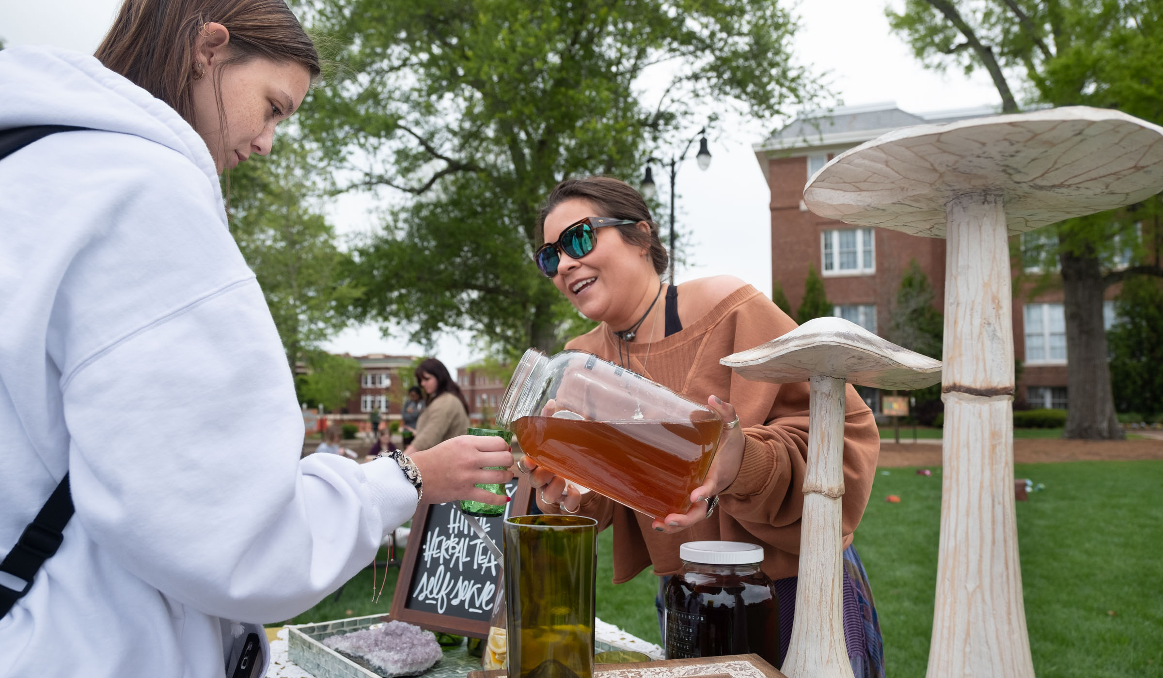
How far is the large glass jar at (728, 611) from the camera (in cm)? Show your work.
Edge pixels: (721, 540), (721, 655)
Real size ≈ 21.1 cm
Size in the image = 655 − 540 = 115 px
Focal length ≈ 760 px
Depth = focal length × real size ÷ size in the image = 760 × 21.1 ÷ 115 = 139.4 cm
